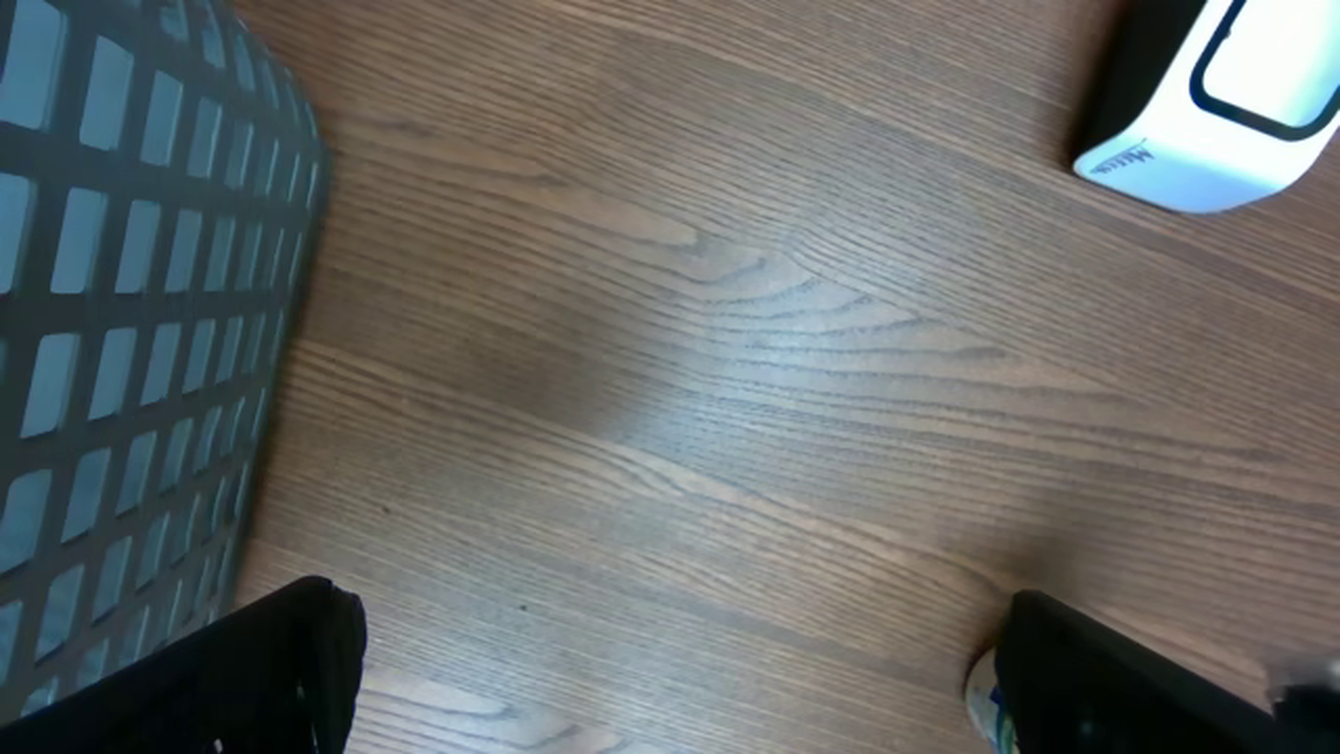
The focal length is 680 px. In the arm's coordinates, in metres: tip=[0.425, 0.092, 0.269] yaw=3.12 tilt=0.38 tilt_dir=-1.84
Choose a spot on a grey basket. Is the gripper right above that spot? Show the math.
Grey basket: at (164, 156)
Going straight down, the gripper lands at: (620, 395)
Offset right in the picture ≈ -0.131 m
Offset up in the picture ≈ 0.085 m
Picture right, in the arm's axes = (cos(yaw), sin(yaw)) = (cos(3.12), sin(3.12)) = (-1.000, 0.022)
Picture up, in the arm's axes = (-sin(yaw), cos(yaw)) = (-0.022, -1.000)
Move = offset right × picture right + offset up × picture up = -0.131 × (-1.000, 0.022) + 0.085 × (-0.022, -1.000) = (0.129, -0.088) m
Target = tip + move = (0.425, 0.092) + (0.129, -0.088) = (0.554, 0.004) m
Distance to move = √(0.129² + (-0.088)²) = 0.156 m
Lined up (within 0.02 m)? 0.156 ≥ 0.02, so no
